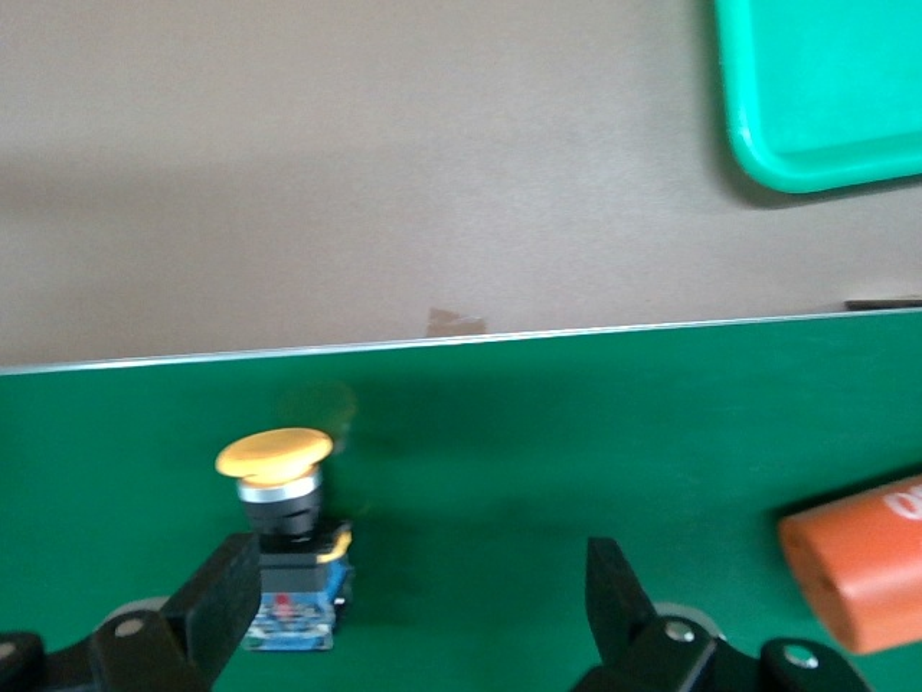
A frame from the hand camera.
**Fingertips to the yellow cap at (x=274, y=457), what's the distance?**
71 mm

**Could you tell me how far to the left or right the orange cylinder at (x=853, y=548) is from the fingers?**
139 mm to the right

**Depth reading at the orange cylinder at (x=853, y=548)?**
182 mm

